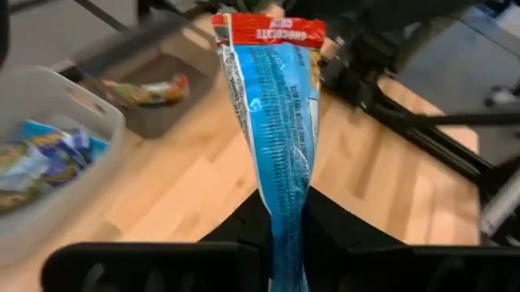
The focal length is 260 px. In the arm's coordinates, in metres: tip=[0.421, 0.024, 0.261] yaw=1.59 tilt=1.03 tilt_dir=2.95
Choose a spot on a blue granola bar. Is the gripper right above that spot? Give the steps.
Blue granola bar: at (272, 122)
Where the gripper would land: (286, 194)
Error right in the picture ≈ -0.019 m
Error up in the picture ≈ 0.006 m
Picture right, in the arm's axes = (cos(yaw), sin(yaw)) = (cos(1.59), sin(1.59)) = (-0.019, 1.000)
Picture up, in the arm's axes = (-sin(yaw), cos(yaw)) = (-1.000, -0.019)
Move = error right × picture right + error up × picture up = -0.019 × (-0.019, 1.000) + 0.006 × (-1.000, -0.019) = (-0.006, -0.019) m
Goal = tip + move = (0.421, 0.024) + (-0.006, -0.019) = (0.415, 0.005) m
Distance to move = √((-0.006)² + (-0.019)²) = 0.01992 m
Lined up (within 0.02 m)? 0.01992 < 0.02, so yes
